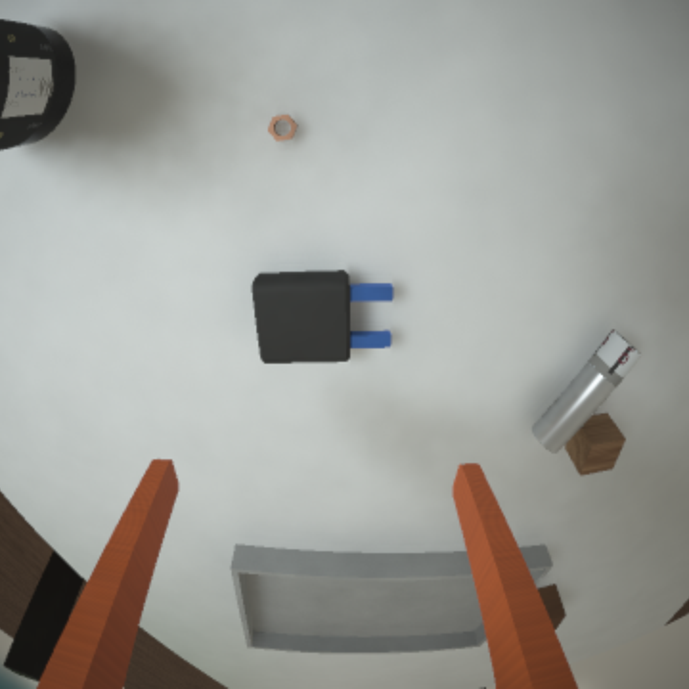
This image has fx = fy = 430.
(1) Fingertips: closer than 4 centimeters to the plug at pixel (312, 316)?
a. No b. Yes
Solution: a
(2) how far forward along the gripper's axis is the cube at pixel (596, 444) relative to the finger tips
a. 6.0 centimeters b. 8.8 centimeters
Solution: a
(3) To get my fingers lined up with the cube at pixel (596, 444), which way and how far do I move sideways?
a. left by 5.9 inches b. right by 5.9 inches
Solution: b
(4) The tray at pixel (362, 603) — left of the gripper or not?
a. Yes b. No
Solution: b
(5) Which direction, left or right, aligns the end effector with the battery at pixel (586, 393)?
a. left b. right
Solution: b
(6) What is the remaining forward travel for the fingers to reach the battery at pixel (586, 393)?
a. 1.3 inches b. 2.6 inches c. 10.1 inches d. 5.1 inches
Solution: b
